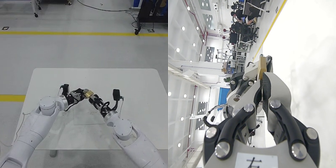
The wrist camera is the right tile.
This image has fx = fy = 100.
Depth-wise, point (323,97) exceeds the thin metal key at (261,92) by 0.079 meters.
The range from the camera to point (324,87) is 0.191 meters.
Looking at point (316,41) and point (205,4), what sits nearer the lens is point (316,41).
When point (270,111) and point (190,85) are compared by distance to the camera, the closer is point (270,111).
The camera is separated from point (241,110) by 0.085 meters.
